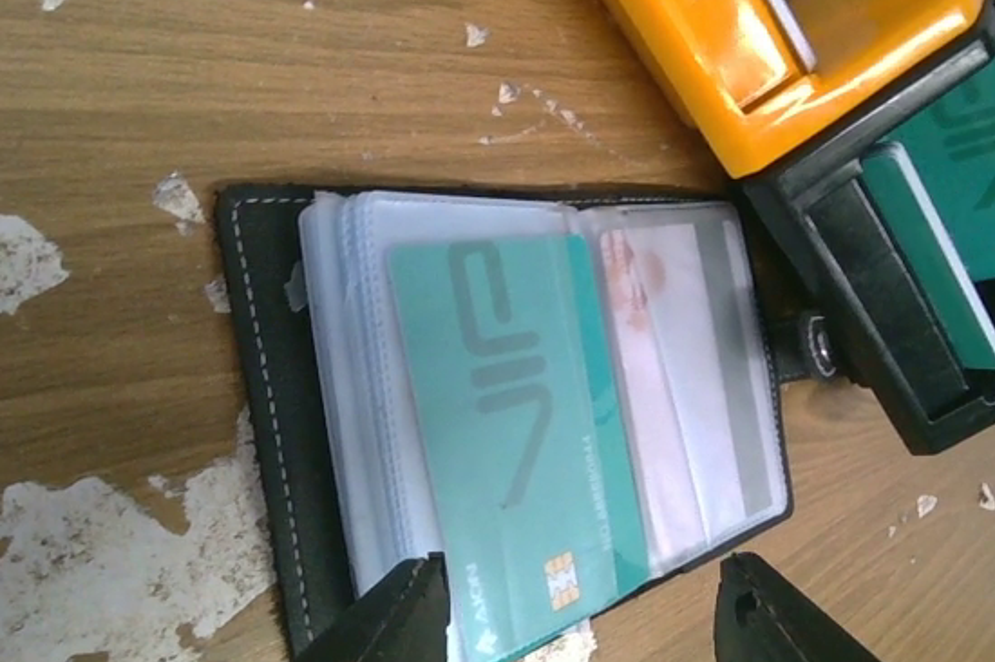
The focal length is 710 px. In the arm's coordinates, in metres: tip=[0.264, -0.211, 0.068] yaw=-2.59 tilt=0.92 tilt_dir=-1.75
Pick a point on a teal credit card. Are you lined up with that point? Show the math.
Teal credit card: pixel (512, 378)
Where the gripper would land if lowered vertically: (381, 563)
Error right in the picture ≈ 0.022 m
Error up in the picture ≈ 0.037 m
Picture right, in the arm's axes = (cos(yaw), sin(yaw)) = (cos(-2.59), sin(-2.59)) = (-0.852, -0.524)
Picture up, in the arm's axes = (-sin(yaw), cos(yaw)) = (0.524, -0.852)
Move = error right × picture right + error up × picture up = 0.022 × (-0.852, -0.524) + 0.037 × (0.524, -0.852) = (0.001, -0.043) m
New position = tip + move = (0.264, -0.211) + (0.001, -0.043) = (0.265, -0.254) m
Length of the move = √(0.001² + (-0.043)²) = 0.043 m
Lined up (within 0.02 m)? 0.043 ≥ 0.02, so no
